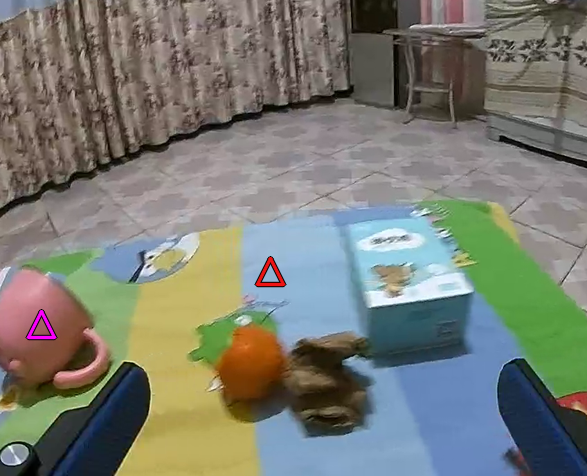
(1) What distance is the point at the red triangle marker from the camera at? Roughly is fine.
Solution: 15 inches.
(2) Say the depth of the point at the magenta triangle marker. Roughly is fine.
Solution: 11 inches.
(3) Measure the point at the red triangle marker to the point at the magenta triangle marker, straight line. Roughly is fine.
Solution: 8 inches.
